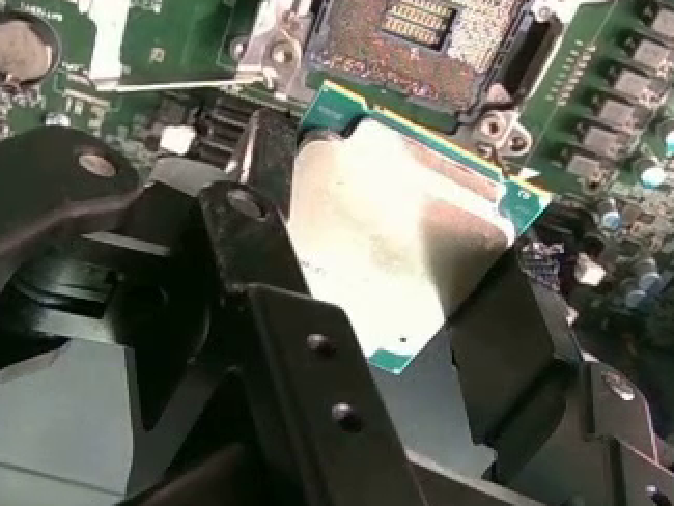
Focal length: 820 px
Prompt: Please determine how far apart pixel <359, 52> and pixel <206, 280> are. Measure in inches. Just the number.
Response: 6.6

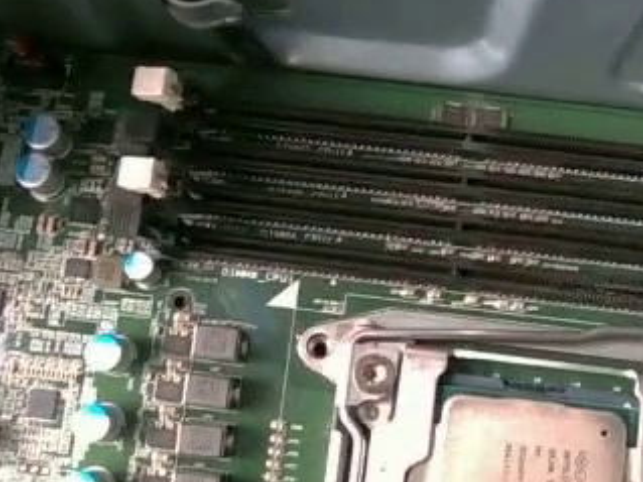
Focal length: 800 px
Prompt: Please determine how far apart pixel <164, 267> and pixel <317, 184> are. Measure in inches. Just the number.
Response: 1.5

